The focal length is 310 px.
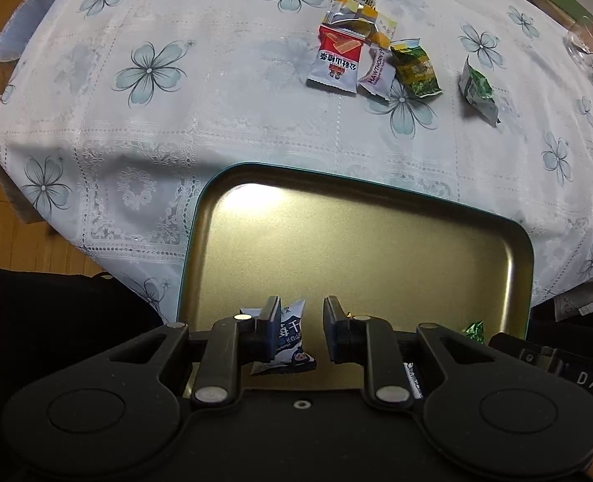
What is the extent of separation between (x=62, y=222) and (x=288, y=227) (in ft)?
0.816

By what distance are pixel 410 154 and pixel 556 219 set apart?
0.224 metres

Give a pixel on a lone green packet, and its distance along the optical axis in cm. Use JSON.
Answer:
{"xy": [478, 90], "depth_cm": 24.4}

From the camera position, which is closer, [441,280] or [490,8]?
[441,280]

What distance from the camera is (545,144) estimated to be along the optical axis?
0.937 ft

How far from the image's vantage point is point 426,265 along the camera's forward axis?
252mm

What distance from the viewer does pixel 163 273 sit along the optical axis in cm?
27.7

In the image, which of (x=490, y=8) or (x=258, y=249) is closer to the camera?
(x=258, y=249)

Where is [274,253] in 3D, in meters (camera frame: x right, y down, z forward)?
(-0.017, 0.009, 0.239)

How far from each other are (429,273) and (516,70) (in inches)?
12.55

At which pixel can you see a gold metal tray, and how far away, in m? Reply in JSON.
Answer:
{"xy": [383, 244], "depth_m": 0.248}

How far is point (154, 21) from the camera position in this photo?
24.5cm

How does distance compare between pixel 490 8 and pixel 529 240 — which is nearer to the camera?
pixel 529 240

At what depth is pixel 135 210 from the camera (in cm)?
27.7

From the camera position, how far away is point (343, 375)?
0.780ft

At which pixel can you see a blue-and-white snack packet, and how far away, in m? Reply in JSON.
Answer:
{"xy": [288, 341], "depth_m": 0.218}

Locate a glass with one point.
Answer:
(590,45)

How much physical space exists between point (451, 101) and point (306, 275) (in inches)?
9.28

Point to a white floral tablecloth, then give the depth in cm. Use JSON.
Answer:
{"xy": [155, 99], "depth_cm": 24.2}

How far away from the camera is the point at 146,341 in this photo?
0.281ft

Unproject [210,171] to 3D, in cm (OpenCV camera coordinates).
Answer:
(-7.3, -5.9, 25.1)

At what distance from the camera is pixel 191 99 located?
0.803ft
